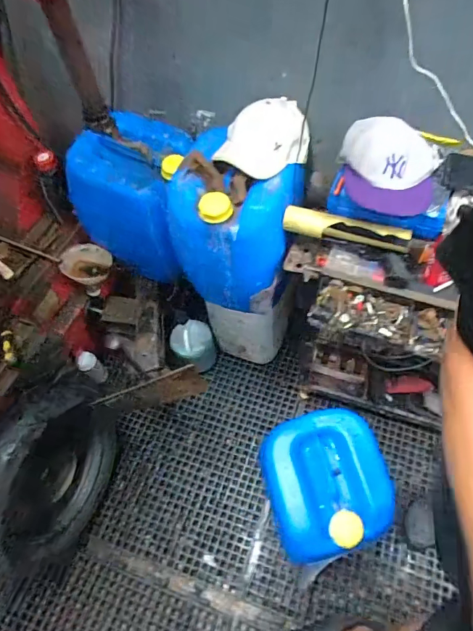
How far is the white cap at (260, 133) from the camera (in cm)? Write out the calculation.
Edge pixels: (211, 158), (307, 158)
Real size ≈ 22.9 cm
Size in the image = 307 − 211 = 96 px
Focal length ≈ 410 px
Distance = focal length × real size ÷ size in the image = 410 × 22.9 ÷ 96 = 97.8 cm
